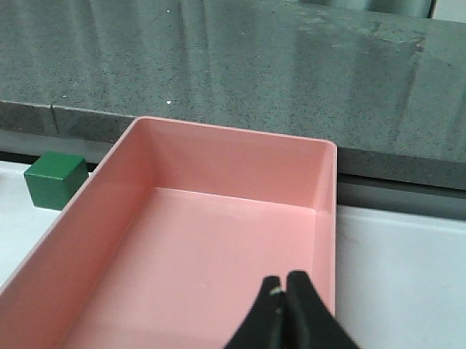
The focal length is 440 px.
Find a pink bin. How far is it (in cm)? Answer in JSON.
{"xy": [139, 284], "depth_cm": 44.2}
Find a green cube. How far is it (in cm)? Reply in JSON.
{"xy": [54, 178], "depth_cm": 50.1}
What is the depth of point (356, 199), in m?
0.581
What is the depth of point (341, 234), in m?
0.538
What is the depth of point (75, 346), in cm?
38.3
